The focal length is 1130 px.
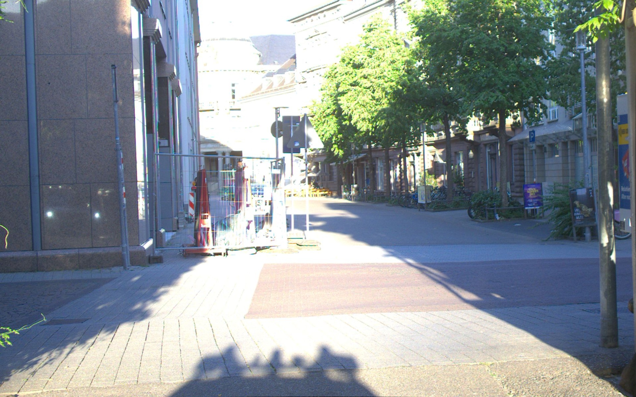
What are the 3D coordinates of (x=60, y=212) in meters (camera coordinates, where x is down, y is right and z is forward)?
(0.32, -4.58, 20.37)

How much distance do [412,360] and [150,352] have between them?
2.57 metres

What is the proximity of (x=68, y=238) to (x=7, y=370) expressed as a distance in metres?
11.5

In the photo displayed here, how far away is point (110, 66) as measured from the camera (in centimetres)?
2052

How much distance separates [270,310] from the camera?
13557mm

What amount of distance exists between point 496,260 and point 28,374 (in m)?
13.0

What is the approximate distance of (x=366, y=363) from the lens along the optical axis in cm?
875

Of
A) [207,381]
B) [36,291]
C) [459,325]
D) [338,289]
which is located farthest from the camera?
[36,291]

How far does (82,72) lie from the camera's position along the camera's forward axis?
20436 millimetres

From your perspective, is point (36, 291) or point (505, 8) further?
point (505, 8)

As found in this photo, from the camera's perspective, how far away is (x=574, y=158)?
53457 millimetres

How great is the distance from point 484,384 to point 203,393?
1897 millimetres

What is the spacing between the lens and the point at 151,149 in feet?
73.8

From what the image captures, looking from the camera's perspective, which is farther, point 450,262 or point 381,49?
point 381,49

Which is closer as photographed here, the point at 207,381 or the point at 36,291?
the point at 207,381

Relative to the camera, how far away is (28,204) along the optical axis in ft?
66.5

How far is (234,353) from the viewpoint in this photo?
373 inches

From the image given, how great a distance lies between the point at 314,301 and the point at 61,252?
7.53m

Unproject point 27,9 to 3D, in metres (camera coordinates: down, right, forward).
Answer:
(-3.27, -5.13, 20.21)

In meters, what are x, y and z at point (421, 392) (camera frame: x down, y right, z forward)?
(1.29, 0.69, 7.43)

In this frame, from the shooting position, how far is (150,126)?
22.6 meters

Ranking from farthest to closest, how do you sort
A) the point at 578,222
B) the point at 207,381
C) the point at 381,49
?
the point at 381,49
the point at 578,222
the point at 207,381

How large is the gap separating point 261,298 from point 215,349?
4871 millimetres
